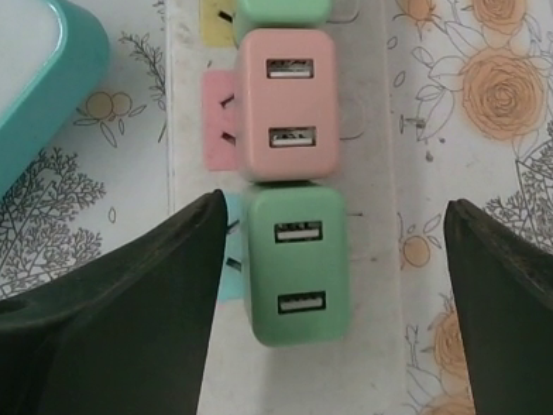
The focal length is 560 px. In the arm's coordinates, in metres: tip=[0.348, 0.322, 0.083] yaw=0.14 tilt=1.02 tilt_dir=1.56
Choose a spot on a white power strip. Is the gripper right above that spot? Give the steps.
White power strip: pixel (258, 387)
Spot straight below the gripper: (334, 210)
Offset right in the picture: about -0.016 m
Offset up in the picture: about -0.058 m
Picture right, in the arm's axes = (cos(yaw), sin(yaw)) = (cos(0.14), sin(0.14)) = (0.990, 0.140)
Picture up, in the arm's axes = (-sin(yaw), cos(yaw)) = (-0.140, 0.990)
Move = offset right * picture right + offset up * picture up = -0.016 * (0.990, 0.140) + (-0.058) * (-0.140, 0.990) = (-0.008, -0.060) m
Target = tip + move = (0.348, 0.322) + (-0.008, -0.060) = (0.340, 0.262) m
Distance to move = sqrt((-0.008)^2 + (-0.060)^2) = 0.061 m
Lined up (within 0.02 m)? 0.061 >= 0.02, so no
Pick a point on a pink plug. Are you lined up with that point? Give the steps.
Pink plug: pixel (287, 78)
Spot straight below the gripper: (334, 210)
Offset right in the picture: about -0.014 m
Offset up in the picture: about 0.034 m
Picture right, in the arm's axes = (cos(yaw), sin(yaw)) = (cos(0.14), sin(0.14)) = (0.990, 0.140)
Picture up, in the arm's axes = (-sin(yaw), cos(yaw)) = (-0.140, 0.990)
Move = offset right * picture right + offset up * picture up = -0.014 * (0.990, 0.140) + 0.034 * (-0.140, 0.990) = (-0.019, 0.032) m
Target = tip + move = (0.348, 0.322) + (-0.019, 0.032) = (0.329, 0.354) m
Distance to move = sqrt((-0.019)^2 + 0.032^2) = 0.037 m
Lined up (within 0.02 m)? 0.037 >= 0.02, so no
